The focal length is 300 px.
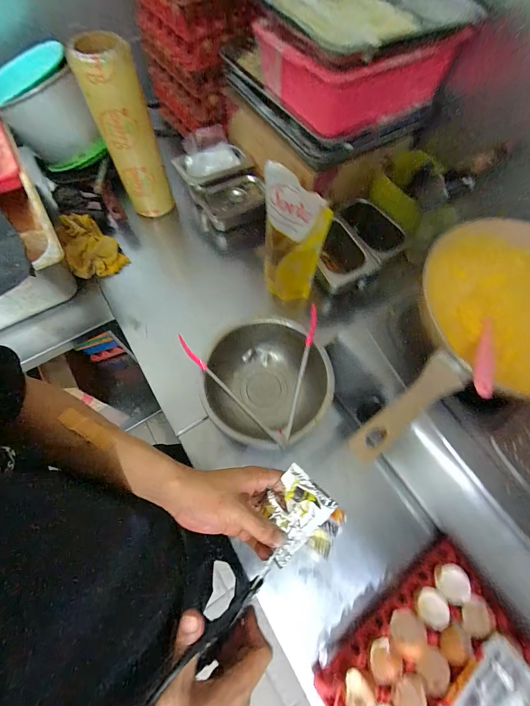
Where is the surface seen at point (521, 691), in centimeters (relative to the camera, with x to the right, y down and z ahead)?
(30.7, 40.6, 36.1)

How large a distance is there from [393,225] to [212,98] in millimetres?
558

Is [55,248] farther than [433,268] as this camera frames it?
Yes

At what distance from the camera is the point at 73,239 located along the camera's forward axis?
67.1 centimetres

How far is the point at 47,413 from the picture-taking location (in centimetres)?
32.4

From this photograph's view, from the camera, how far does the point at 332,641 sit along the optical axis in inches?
17.29

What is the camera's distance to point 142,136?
0.613 m

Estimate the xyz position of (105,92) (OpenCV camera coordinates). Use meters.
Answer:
(-0.284, -0.464, 0.537)

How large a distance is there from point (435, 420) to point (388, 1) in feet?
2.531

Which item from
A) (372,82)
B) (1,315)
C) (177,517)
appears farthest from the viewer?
(1,315)

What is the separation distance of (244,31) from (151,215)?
1.345ft

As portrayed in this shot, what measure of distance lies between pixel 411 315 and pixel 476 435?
0.212m

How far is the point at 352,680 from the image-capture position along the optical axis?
0.386 metres

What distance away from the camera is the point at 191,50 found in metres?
0.652

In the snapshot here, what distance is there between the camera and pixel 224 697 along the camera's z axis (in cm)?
25.5

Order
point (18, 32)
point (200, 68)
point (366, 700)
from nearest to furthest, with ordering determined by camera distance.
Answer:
1. point (366, 700)
2. point (200, 68)
3. point (18, 32)

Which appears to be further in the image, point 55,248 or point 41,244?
point 41,244

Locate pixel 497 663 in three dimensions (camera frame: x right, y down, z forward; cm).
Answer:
(28.2, 37.7, 36.7)

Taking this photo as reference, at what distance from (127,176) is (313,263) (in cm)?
45.9

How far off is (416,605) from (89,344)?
0.722m

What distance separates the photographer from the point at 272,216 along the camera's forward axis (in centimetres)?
52.8

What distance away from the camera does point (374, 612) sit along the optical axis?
446 millimetres

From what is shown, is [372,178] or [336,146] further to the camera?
[372,178]
